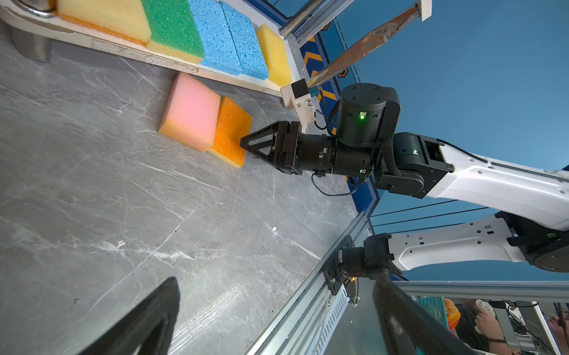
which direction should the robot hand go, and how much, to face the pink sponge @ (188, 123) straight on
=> left: 12.4 cm, then up: 1.9 cm
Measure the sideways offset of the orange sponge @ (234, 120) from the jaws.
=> left: 7.5 cm
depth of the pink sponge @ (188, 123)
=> approximately 28.8 cm
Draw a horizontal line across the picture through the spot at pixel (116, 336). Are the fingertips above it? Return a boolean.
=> true
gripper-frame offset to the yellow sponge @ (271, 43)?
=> left: 0.5 cm, then up: 13.0 cm, then forward: 42.8 cm
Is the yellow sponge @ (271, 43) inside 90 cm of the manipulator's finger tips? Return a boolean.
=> true
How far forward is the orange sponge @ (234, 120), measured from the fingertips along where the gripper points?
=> approximately 31.5 cm
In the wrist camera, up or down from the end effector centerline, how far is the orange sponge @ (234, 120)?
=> up: 0.5 cm
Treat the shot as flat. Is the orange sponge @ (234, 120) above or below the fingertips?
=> above
